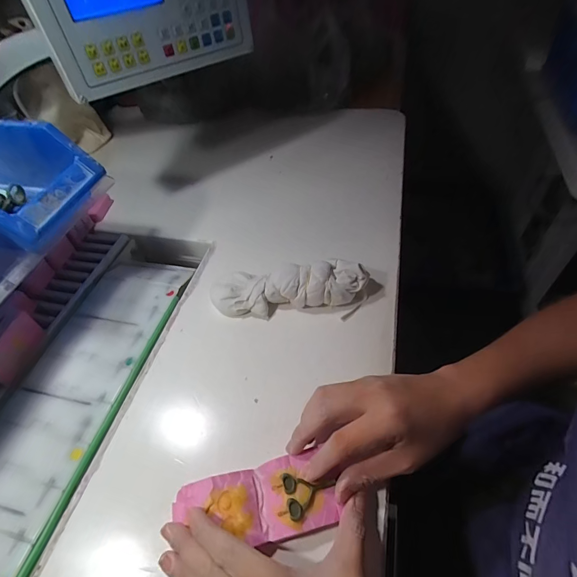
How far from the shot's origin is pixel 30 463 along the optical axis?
0.318m

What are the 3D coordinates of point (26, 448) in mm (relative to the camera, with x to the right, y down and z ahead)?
(-245, 150, 326)

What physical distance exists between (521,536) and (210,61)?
24.22 inches

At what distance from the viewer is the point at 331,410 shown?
0.888ft

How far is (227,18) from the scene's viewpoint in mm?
470

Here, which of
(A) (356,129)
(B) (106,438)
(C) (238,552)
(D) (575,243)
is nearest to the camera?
(C) (238,552)

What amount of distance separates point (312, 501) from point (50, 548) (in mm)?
216

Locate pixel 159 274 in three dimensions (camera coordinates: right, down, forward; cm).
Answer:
(-17.3, -1.9, 46.9)

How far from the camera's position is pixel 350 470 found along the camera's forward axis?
27.1 centimetres

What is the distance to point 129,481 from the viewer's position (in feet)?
2.450

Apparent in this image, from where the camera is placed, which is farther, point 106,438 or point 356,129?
point 356,129

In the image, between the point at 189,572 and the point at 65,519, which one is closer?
the point at 189,572

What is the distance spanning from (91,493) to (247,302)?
610 millimetres

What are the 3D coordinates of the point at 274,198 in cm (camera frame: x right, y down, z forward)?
(-2.3, -15.7, 60.5)

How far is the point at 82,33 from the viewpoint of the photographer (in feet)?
1.253

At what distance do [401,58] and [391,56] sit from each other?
38 mm

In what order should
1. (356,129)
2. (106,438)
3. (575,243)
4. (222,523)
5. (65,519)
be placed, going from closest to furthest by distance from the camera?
1. (222,523)
2. (65,519)
3. (106,438)
4. (356,129)
5. (575,243)

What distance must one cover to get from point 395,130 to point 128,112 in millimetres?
630

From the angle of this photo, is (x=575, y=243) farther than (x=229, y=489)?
Yes

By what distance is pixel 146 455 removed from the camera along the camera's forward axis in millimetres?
779

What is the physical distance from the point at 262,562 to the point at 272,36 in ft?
2.830

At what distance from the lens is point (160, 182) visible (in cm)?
62.7

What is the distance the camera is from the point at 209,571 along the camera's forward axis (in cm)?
23.8
